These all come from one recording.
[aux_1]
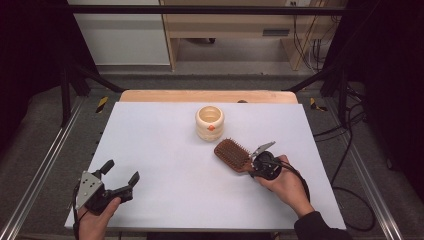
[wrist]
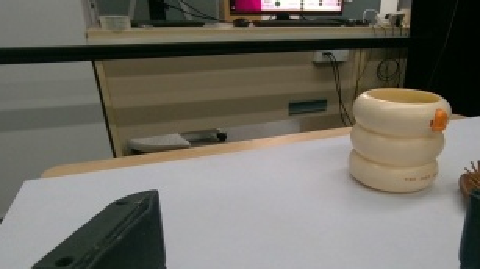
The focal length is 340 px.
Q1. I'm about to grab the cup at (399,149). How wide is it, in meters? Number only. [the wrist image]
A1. 0.099

